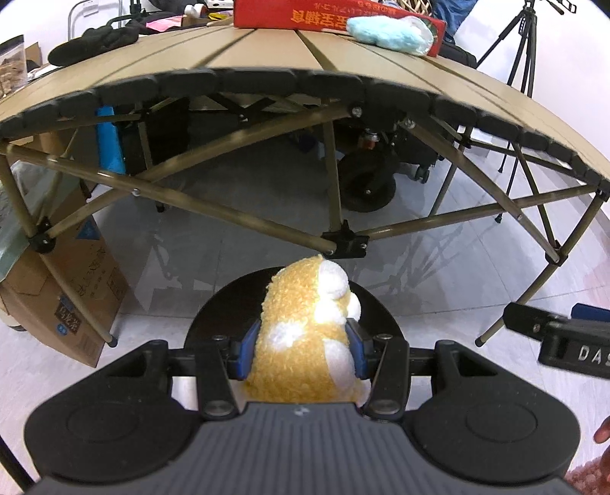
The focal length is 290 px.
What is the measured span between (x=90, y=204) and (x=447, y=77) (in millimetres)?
359

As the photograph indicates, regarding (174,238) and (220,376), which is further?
(174,238)

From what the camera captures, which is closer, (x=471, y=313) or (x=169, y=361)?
(x=169, y=361)

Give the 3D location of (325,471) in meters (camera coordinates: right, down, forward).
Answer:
(0.004, 0.039, 0.041)

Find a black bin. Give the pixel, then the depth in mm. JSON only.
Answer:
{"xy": [221, 308], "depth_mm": 285}

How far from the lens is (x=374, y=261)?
0.709 meters

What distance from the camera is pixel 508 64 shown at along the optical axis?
89.4cm

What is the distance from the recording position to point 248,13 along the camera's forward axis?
0.300 metres

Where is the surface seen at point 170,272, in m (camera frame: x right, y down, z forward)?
(-0.314, 0.040, 0.625)

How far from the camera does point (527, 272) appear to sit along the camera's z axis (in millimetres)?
747

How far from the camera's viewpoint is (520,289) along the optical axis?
69.2 centimetres

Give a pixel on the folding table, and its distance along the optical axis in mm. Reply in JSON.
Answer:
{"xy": [266, 57], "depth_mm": 119}

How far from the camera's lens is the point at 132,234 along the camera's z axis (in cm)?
68.6

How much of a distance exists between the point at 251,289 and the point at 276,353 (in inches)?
7.73

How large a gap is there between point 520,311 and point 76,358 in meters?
0.666

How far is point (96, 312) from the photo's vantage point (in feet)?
1.443

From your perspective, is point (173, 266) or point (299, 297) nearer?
point (299, 297)

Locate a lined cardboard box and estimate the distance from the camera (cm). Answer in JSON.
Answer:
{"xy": [95, 279], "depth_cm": 44.0}

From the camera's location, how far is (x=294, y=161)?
0.984 m

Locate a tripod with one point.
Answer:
(532, 54)

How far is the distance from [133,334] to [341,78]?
23.60 inches
